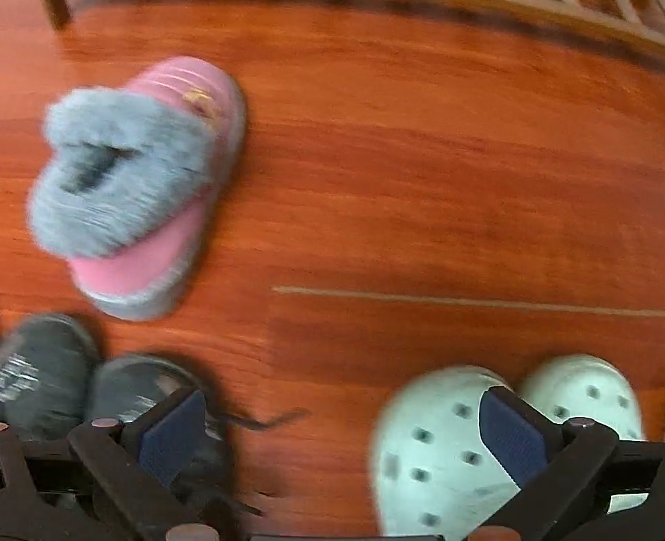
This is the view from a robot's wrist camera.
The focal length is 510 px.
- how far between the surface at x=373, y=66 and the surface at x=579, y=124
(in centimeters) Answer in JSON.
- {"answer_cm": 18.1}
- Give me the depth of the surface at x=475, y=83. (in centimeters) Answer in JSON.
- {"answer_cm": 39.5}
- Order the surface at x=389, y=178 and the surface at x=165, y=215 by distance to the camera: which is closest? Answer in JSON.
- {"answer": "surface at x=165, y=215"}
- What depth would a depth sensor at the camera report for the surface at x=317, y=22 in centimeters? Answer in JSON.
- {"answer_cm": 41.5}
